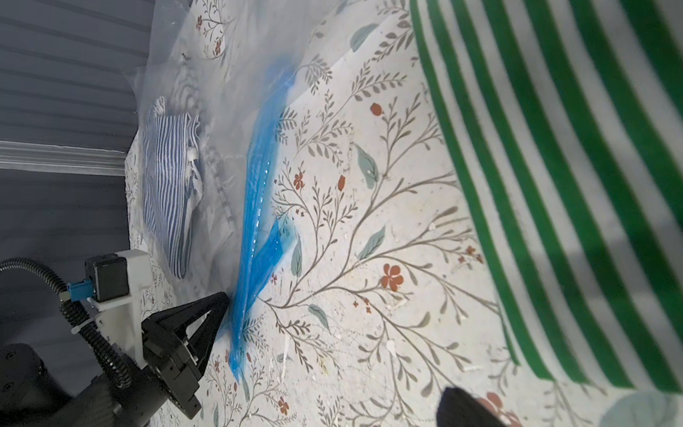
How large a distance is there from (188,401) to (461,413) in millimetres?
258

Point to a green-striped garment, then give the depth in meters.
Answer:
[592, 127], 0.108 meters

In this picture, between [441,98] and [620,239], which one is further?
[441,98]

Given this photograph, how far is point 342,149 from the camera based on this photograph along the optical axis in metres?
0.239

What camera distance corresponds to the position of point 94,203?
738 millimetres

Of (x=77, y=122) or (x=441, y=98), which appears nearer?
(x=441, y=98)

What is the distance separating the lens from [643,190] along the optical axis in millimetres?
105

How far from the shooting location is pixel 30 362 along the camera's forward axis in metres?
0.189

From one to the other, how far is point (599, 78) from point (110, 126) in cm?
83.7

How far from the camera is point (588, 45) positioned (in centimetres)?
10.6

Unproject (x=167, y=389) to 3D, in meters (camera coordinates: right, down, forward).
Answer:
(-0.146, 0.137, 0.258)

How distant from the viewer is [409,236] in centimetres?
20.3

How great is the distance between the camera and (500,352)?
170 mm

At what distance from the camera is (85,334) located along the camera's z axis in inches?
9.15

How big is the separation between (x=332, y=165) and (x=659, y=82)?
0.169 metres

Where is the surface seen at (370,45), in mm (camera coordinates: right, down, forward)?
(16, -99, 221)

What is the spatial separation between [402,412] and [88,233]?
0.819 meters

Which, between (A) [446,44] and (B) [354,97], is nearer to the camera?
(A) [446,44]
